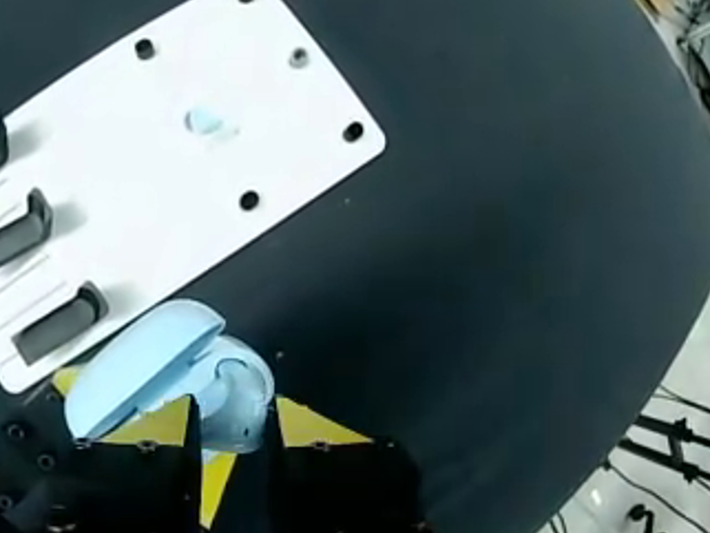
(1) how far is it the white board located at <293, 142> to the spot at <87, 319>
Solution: They're about 16.4 cm apart.
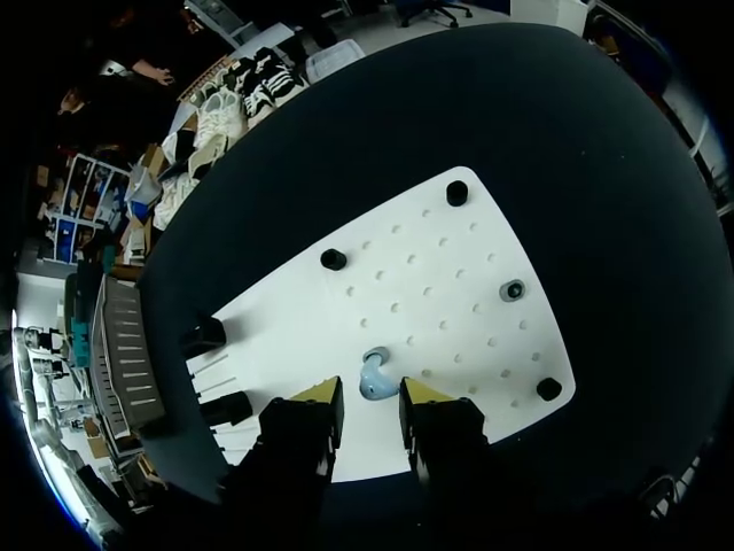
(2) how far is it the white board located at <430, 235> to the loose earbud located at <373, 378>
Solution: They're about 8.1 cm apart.
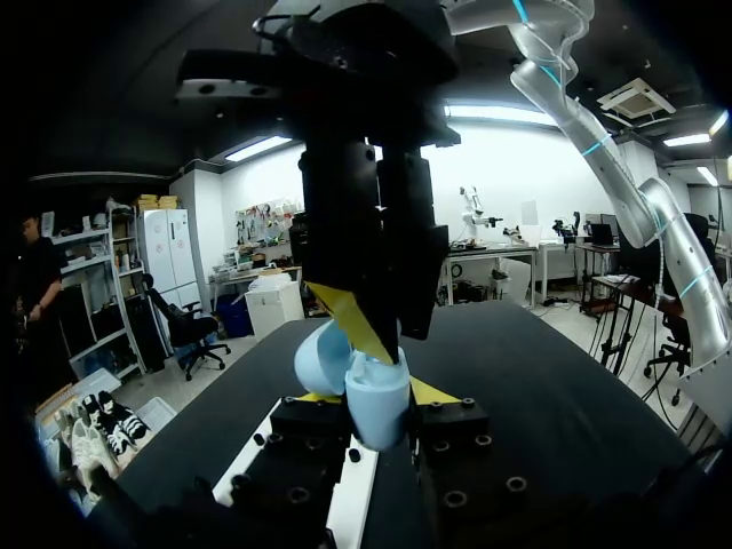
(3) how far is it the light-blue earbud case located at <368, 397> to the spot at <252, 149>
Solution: They're about 355.0 cm apart.
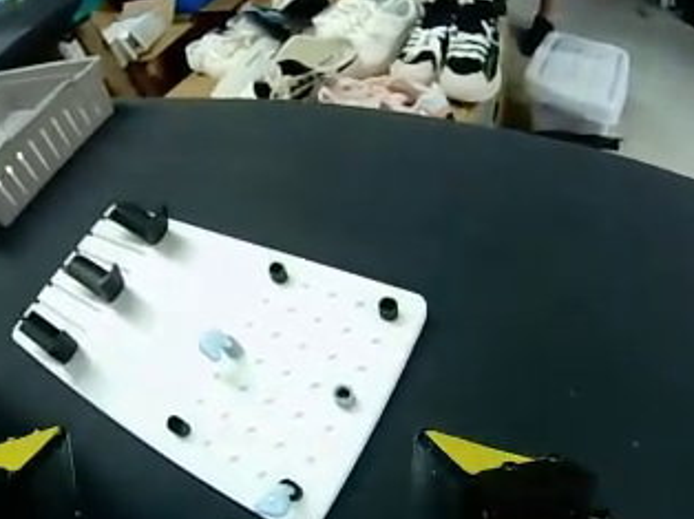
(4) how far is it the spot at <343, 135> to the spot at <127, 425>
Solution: They're about 30.1 cm apart.
